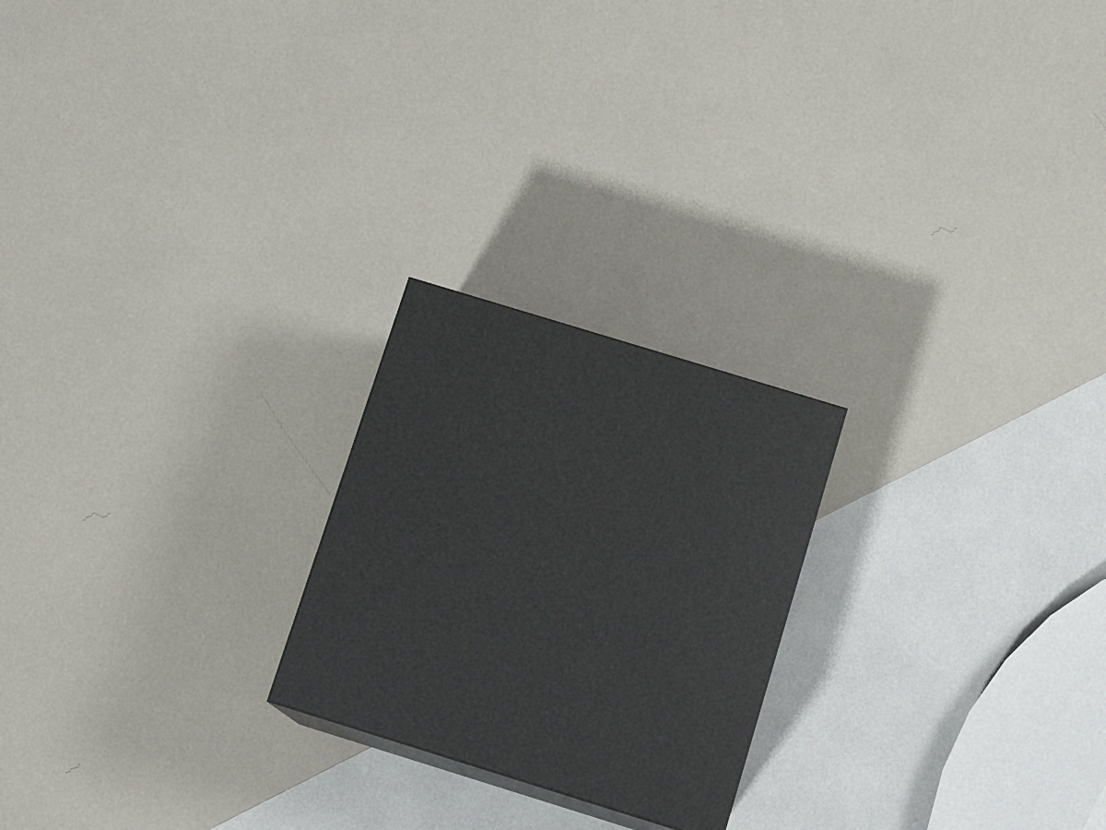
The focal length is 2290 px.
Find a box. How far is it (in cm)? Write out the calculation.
Position in the image: (558, 563)
Edge pixels: (334, 497), (783, 631)
Apparent size = sqrt((783 - 334)^2 + (631 - 497)^2) = 469 px
Real size: about 13.7 cm
Distance = focal length * real size / apparent size = 2290 * 13.7 / 469 = 66.9 cm
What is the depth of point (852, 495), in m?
0.76
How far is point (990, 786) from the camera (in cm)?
72.5
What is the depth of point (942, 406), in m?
0.77
